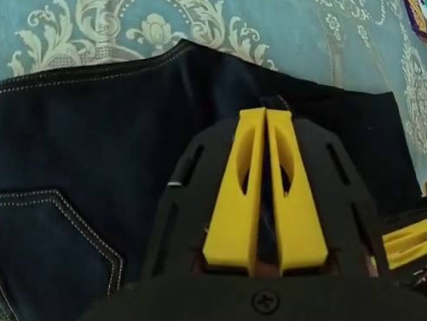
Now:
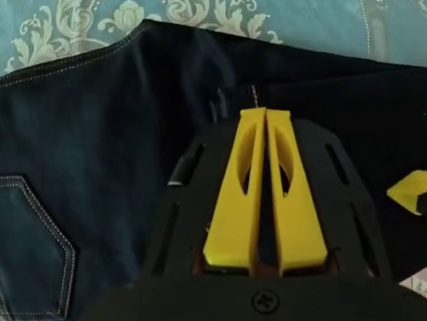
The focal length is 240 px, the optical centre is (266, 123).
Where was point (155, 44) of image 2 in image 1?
[196, 63]
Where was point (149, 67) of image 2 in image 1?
[195, 84]
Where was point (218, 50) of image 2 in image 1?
[245, 75]
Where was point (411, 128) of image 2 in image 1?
[364, 139]
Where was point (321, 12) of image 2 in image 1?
[302, 47]
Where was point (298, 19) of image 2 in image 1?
[287, 52]
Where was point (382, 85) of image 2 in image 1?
[347, 108]
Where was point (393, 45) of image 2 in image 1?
[347, 76]
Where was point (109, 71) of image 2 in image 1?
[159, 83]
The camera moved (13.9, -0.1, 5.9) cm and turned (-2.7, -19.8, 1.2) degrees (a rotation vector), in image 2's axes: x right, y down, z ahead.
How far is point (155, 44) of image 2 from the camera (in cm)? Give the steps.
Same point in image 1: (196, 63)
Lens distortion: too large to triangulate
Estimated depth ~ 24.5 cm
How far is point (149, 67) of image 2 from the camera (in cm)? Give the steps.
Same point in image 1: (195, 84)
Lens distortion: too large to triangulate
Estimated depth ~ 23.8 cm
